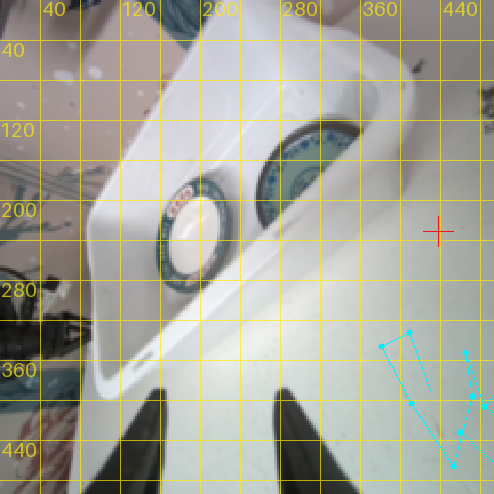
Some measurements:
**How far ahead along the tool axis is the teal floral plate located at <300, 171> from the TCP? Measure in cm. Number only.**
30.4

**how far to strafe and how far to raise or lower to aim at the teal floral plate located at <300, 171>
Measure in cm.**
right: 11.1, then up: 0.1

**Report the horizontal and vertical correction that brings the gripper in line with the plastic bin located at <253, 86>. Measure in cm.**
right: 5.7, then up: 9.6

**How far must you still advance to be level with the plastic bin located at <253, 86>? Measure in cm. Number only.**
41.8

